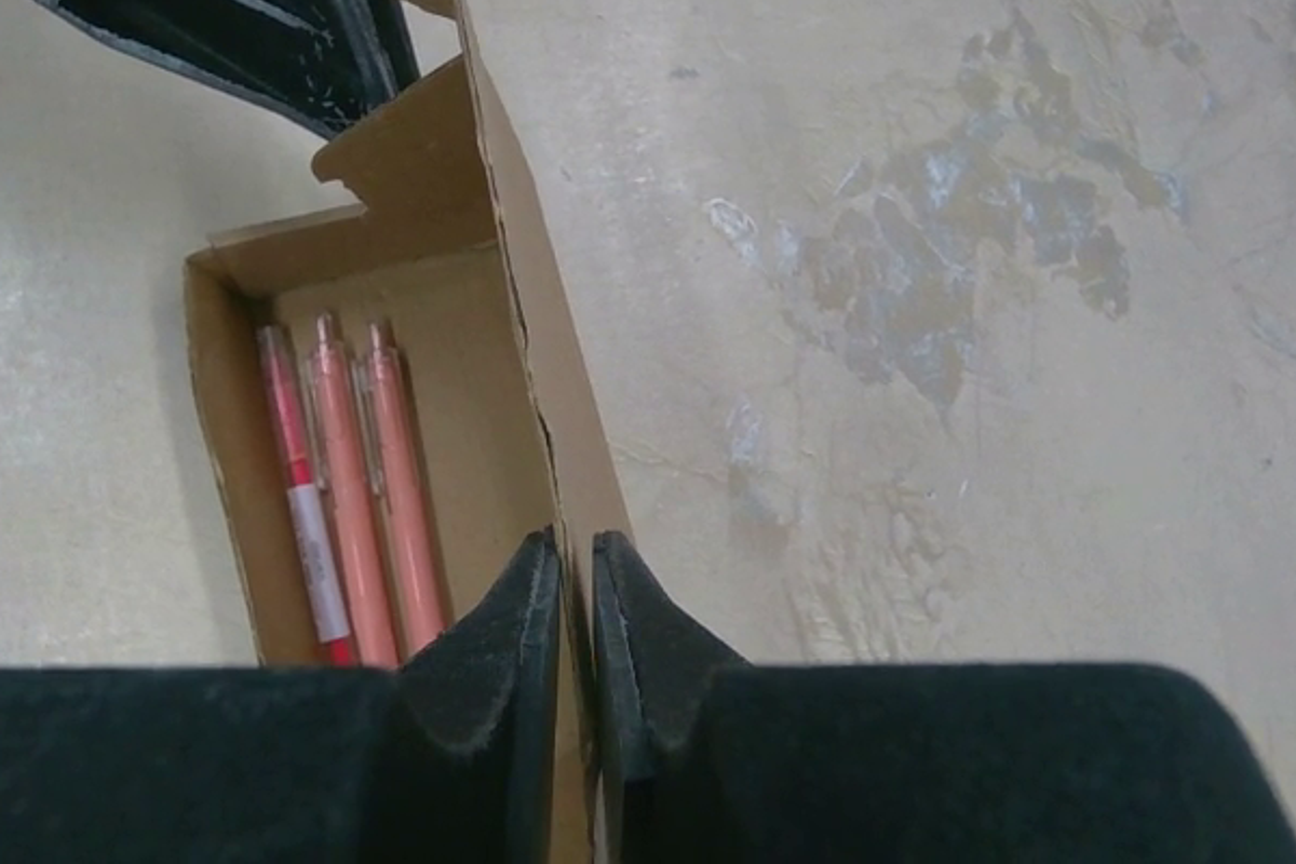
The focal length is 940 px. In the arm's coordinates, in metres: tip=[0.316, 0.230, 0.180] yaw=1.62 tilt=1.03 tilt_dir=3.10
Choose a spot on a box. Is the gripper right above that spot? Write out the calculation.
Box: at (428, 258)
Spot straight below the gripper: (498, 612)
Offset right in the image ≈ -0.027 m
Offset up in the image ≈ 0.111 m
Image right, in the arm's axes = (cos(yaw), sin(yaw)) = (cos(1.62), sin(1.62)) = (-0.049, 0.999)
Image up, in the arm's axes = (-sin(yaw), cos(yaw)) = (-0.999, -0.049)
Move = offset right * image right + offset up * image up = -0.027 * (-0.049, 0.999) + 0.111 * (-0.999, -0.049) = (-0.110, -0.032) m
Goal = tip + move = (0.316, 0.230) + (-0.110, -0.032) = (0.206, 0.198) m
Distance to move = sqrt((-0.110)^2 + (-0.032)^2) = 0.115 m
Lined up (within 0.02 m)? 0.115 >= 0.02, so no
